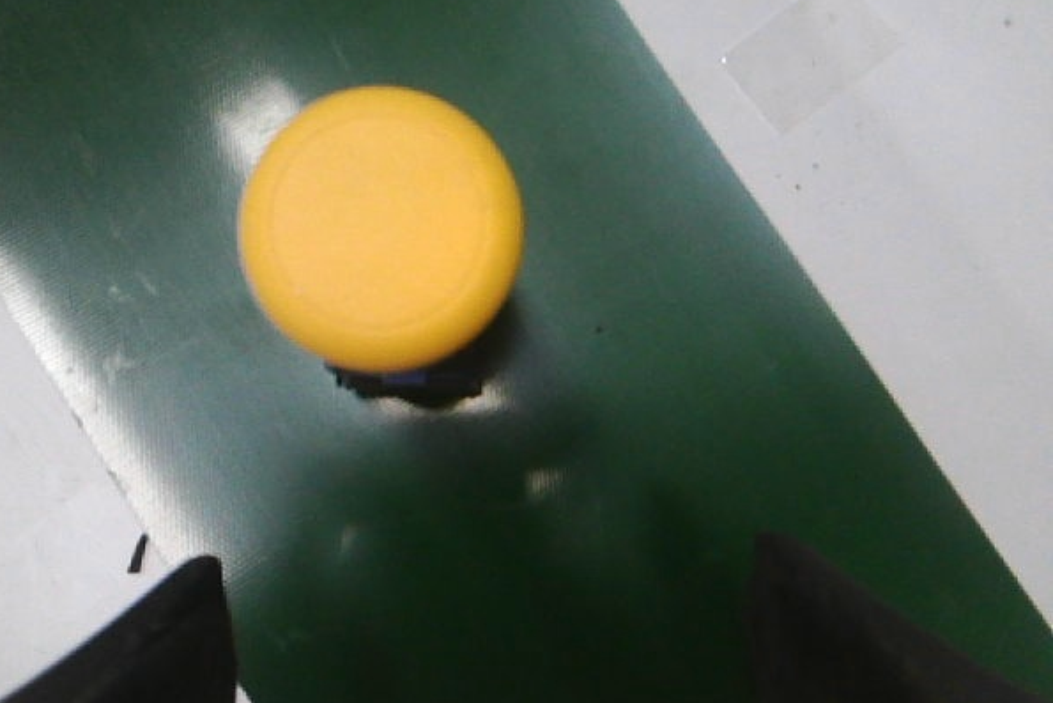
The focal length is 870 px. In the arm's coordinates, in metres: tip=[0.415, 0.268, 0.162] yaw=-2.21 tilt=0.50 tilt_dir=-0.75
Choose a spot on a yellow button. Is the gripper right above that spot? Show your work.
Yellow button: at (383, 211)
Where the gripper would land: (482, 572)
Error right in the image ≈ -0.015 m
Error up in the image ≈ 0.051 m
Image right, in the arm's axes = (cos(yaw), sin(yaw)) = (cos(-2.21), sin(-2.21)) = (-0.597, -0.803)
Image up, in the arm's axes = (-sin(yaw), cos(yaw)) = (0.803, -0.597)
Move = error right × image right + error up × image up = -0.015 × (-0.597, -0.803) + 0.051 × (0.803, -0.597) = (0.050, -0.018) m
New position = tip + move = (0.415, 0.268) + (0.050, -0.018) = (0.465, 0.250) m
Length of the move = √(0.050² + (-0.018)²) = 0.053 m
Lined up (within 0.02 m)? 0.053 ≥ 0.02, so no
